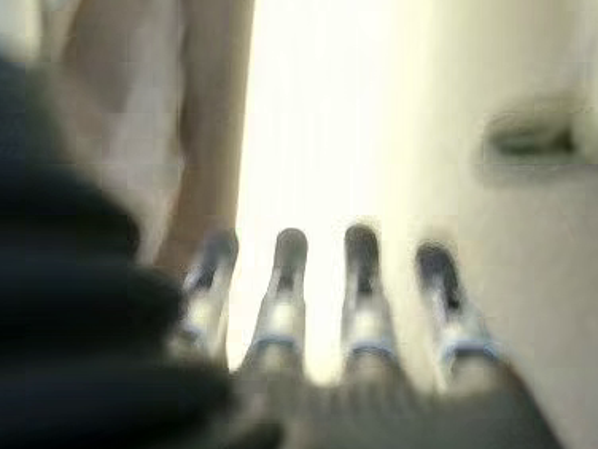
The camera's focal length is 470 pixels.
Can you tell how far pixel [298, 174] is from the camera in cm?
61.9 cm
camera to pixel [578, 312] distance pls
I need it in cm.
56.5 cm
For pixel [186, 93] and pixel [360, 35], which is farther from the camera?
pixel [360, 35]
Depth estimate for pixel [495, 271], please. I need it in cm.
58.1 cm
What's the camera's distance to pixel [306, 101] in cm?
61.3 cm
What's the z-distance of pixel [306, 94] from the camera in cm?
61.3 cm
